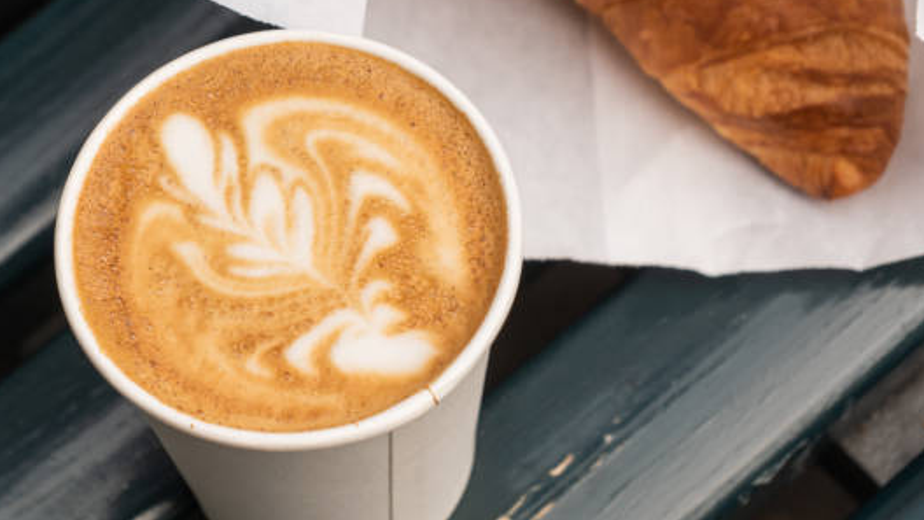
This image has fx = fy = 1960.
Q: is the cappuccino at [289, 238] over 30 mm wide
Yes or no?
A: yes
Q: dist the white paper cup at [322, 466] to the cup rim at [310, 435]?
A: About 18 mm, straight-line.
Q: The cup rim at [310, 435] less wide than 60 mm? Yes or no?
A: no
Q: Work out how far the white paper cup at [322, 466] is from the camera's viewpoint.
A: It's about 340 mm away.
